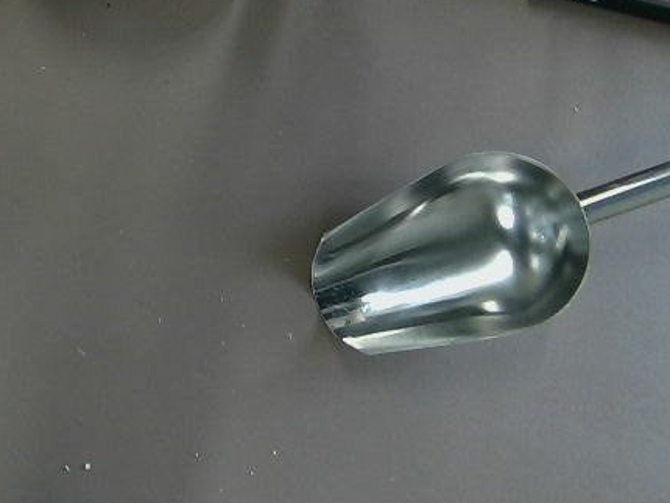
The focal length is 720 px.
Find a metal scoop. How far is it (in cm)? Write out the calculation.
Pixel: (472, 254)
Endpoints: (513, 155), (536, 323)
Size in pixels = √((536 − 513)² + (323 − 155)²) = 170 px
Physical size ≈ 9.1 cm
Distance from the camera = focal length × physical size ÷ size in pixels = 720 × 9.1 ÷ 170 = 38.5 cm
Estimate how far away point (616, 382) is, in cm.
40.5
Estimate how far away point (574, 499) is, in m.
0.389
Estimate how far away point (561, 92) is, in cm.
44.9
